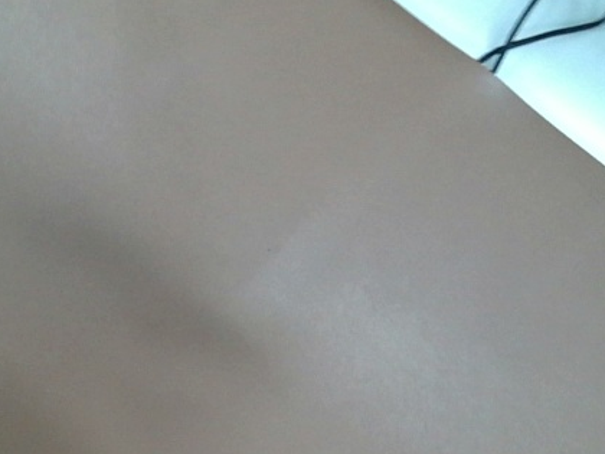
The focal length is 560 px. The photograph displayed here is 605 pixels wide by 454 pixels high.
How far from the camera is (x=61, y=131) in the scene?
583 mm

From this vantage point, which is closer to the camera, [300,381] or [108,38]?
[300,381]

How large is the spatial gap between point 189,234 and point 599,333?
0.418 meters

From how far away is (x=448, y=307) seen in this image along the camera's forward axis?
565mm

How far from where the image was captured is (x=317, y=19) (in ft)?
1.976

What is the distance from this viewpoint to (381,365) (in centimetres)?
55.6

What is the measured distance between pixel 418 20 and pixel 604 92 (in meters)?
0.196

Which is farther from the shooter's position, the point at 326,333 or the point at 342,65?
the point at 342,65

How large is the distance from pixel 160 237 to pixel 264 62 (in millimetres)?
212

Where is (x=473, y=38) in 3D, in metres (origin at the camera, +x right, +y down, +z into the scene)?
(0.172, -0.191, 0.602)

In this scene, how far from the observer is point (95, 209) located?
1.881 feet

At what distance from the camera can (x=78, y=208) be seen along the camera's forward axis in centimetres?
57.3

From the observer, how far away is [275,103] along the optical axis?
23.28 inches

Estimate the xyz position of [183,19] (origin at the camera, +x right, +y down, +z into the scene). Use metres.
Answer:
(-0.128, -0.220, 0.602)

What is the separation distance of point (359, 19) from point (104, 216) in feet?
1.101

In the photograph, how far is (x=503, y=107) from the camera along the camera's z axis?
1.943 ft

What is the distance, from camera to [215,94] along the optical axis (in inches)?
23.30

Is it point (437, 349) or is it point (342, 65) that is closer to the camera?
point (437, 349)

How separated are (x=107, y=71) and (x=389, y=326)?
399 millimetres

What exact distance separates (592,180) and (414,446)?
0.316 metres

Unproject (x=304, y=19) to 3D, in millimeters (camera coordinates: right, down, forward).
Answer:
(0, -215, 602)
